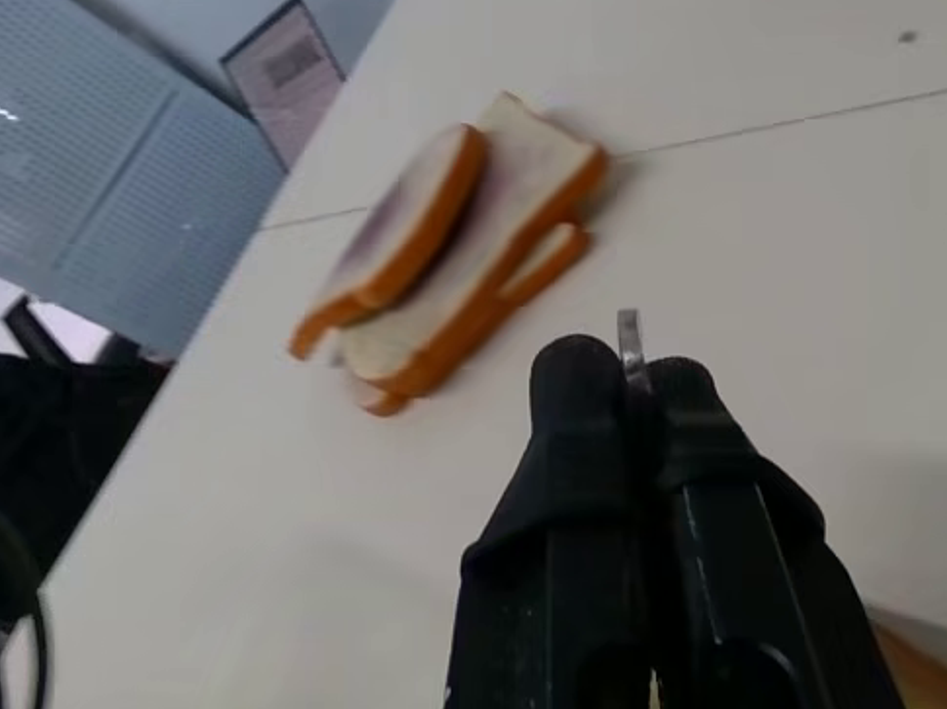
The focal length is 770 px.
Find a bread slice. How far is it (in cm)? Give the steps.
Position in the image: (409, 225)
Endpoints: (332, 327), (478, 132)
Size in pixels = sqrt((478 - 332)^2 + (327 - 132)^2) = 244 px
Actual size: about 11.3 cm
Distance = focal length * actual size / size in pixels = 770 * 11.3 / 244 = 35.7 cm
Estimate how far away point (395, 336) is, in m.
0.33
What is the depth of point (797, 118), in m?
0.26
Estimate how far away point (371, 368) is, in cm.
33.0
